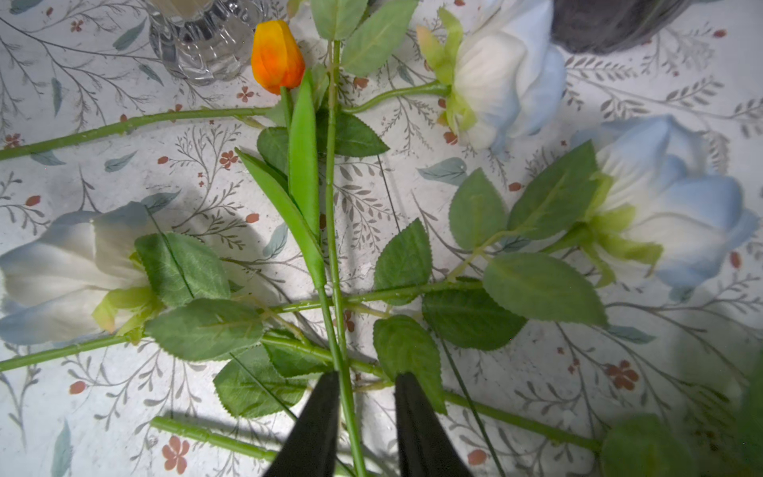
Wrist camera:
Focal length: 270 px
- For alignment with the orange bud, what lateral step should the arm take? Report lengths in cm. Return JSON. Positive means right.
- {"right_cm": -6}
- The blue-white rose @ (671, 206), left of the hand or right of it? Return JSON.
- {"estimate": "right"}
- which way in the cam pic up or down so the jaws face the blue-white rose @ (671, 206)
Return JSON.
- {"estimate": "up"}
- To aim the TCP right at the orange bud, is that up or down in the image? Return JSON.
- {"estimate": "up"}
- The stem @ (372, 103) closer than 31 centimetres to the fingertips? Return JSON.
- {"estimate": true}
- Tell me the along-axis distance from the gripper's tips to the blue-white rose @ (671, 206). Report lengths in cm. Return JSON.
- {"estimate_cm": 4}
